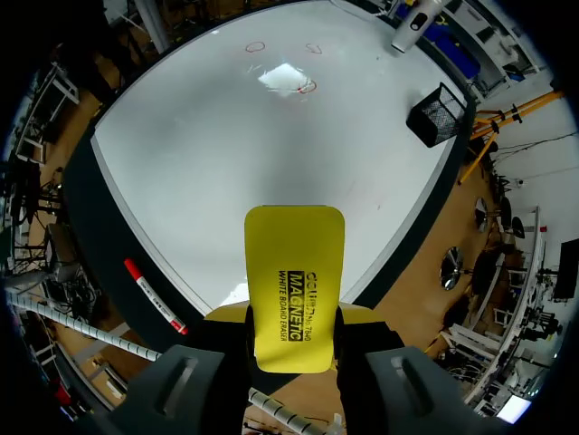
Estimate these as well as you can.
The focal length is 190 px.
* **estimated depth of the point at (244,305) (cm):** 9.3
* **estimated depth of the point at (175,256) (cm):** 21.7
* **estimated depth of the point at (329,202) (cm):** 24.8
